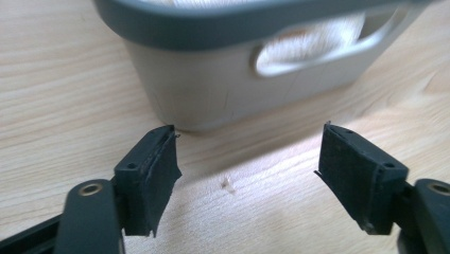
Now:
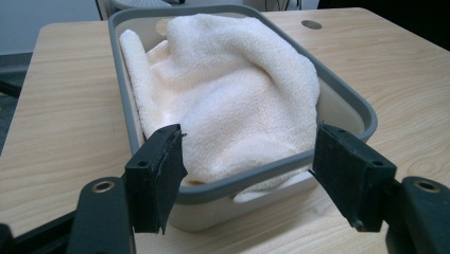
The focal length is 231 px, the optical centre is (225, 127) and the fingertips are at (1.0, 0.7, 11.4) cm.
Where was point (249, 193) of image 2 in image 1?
[277, 64]
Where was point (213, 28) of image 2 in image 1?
out of view
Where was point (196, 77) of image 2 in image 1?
out of view
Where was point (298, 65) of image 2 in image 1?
out of view
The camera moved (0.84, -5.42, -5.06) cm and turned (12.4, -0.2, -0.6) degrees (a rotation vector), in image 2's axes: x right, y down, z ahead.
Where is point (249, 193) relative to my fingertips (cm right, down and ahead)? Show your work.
In image 1: (277, 64)
Lens distortion: small
Without the rotation = (277, 64) rotated by (-12.4, 0.2, 0.6) degrees = (276, 116)
Parallax in y = 116 − 193 = -77 px
Pixels from centre = 116 − 127 = -11 px
Depth = (focal length × move down − pixels from centre × move ahead) / parallax = (231 × (-5.42) − (-11) × (-5.06)) / (-77) = (-1252.02 − 55.66) / (-77) = -1307.68 / (-77) = 17.0 cm
Right of the camera = (x − centre x) × depth / focal length = (249 − 225) × 17.0 / 231 = 1.8 cm
Down from the camera = (y − centre y) × depth / focal length = (193 − 127) × 17.0 / 231 = 4.9 cm
Offset = (right, down, depth) − fingertips = (1.8, 4.9, 17.0) − (1.0, 0.7, 11.4) = (0.8, 4.2, 5.6) cm
Is that point where the fingertips would close? no
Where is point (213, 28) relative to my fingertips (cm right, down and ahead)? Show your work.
In image 1: out of view, so can't triangulate
Depth by eye ≈ 24.8 cm
Right of the camera = (x − centre x) × depth / focal length = (213 − 225) × 24.8 / 231 = -1.3 cm
Down from the camera = (y − centre y) × depth / focal length = (28 − 127) × 24.8 / 231 = -10.6 cm
Offset = (right, down, depth) − fingertips = (-1.3, -10.6, 24.8) − (1.0, 0.7, 11.4) = (-2.3, -11.3, 13.4) cm
Is that point where the fingertips would close? no
